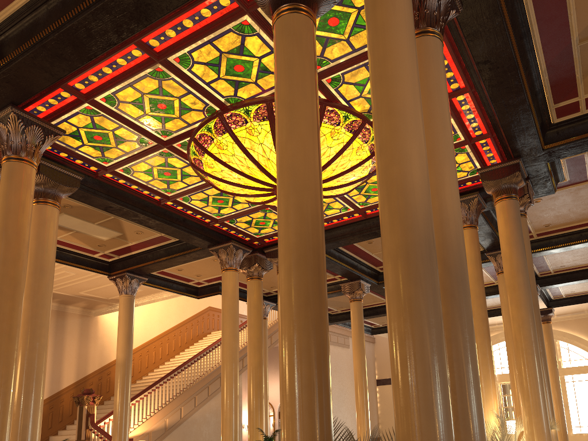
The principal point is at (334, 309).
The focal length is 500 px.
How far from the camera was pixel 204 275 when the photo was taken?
13397 millimetres

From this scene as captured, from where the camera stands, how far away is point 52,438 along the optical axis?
1476cm

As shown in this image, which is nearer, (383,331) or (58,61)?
(58,61)

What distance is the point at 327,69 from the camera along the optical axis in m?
5.87

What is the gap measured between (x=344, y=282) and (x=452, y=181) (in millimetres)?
9648

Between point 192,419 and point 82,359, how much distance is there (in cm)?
447

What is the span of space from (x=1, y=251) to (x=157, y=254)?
5694mm

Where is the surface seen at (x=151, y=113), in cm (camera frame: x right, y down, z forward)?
(-240, -255, 648)

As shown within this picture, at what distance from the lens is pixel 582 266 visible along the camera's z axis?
47.7 feet

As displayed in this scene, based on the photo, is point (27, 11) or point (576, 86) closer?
point (27, 11)

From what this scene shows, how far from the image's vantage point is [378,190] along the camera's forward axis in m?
3.36

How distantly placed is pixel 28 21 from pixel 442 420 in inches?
214

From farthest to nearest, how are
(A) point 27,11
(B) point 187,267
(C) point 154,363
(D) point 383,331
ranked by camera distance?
(D) point 383,331 → (C) point 154,363 → (B) point 187,267 → (A) point 27,11

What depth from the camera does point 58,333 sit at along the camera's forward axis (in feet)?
51.1

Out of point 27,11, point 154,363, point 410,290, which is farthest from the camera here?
point 154,363

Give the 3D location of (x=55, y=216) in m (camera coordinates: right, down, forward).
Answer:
(-3.93, -1.31, 7.03)

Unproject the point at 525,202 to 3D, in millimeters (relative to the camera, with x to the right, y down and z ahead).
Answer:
(3204, -1792, 8405)

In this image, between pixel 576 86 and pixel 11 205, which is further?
pixel 576 86

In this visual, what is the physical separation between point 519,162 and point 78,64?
19.7 ft

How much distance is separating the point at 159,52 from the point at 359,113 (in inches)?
100

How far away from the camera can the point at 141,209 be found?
873cm

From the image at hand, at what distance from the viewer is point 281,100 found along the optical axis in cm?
385

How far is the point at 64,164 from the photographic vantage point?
7449 millimetres
